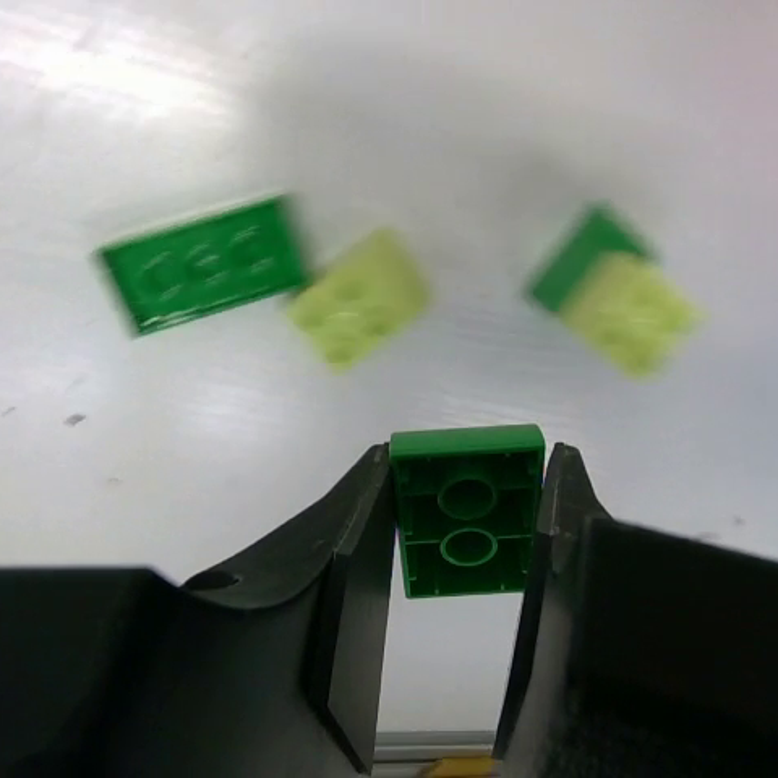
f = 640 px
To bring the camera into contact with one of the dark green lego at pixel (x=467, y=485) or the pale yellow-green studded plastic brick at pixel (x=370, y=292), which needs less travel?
the dark green lego

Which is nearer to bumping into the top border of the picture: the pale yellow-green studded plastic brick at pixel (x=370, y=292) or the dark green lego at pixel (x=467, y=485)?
the pale yellow-green studded plastic brick

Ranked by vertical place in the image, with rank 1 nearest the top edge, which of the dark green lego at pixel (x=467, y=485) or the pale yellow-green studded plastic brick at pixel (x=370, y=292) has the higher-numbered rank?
the dark green lego

